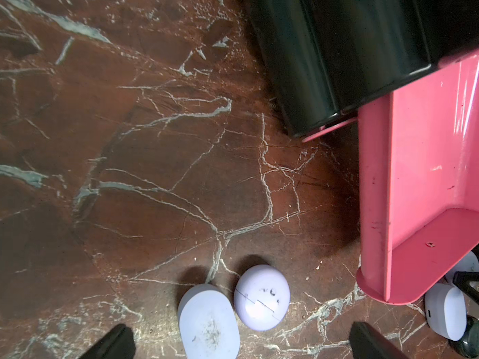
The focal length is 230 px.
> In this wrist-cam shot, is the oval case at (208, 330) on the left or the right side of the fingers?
left
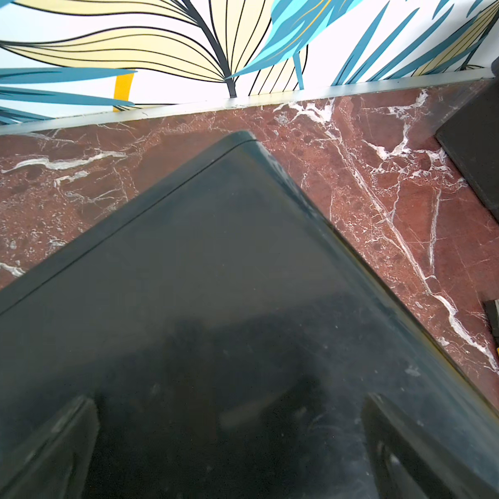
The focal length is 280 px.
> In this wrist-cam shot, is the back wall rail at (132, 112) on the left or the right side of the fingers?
left
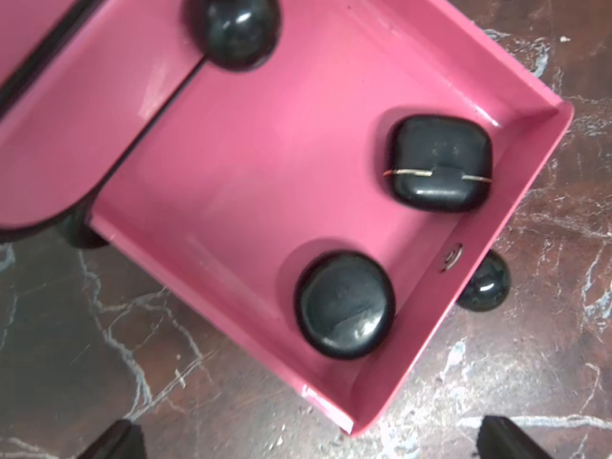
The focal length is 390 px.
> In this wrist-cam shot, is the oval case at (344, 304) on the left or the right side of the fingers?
right
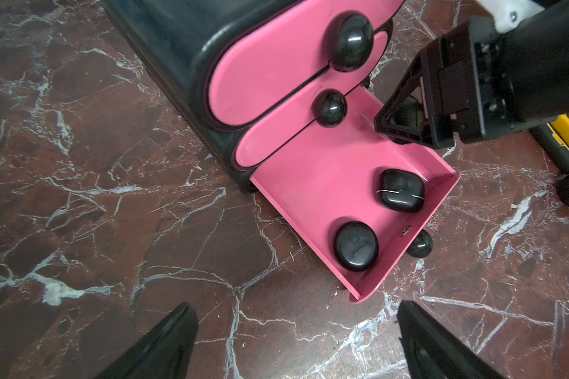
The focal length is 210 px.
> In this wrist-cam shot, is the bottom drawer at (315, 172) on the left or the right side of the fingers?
right
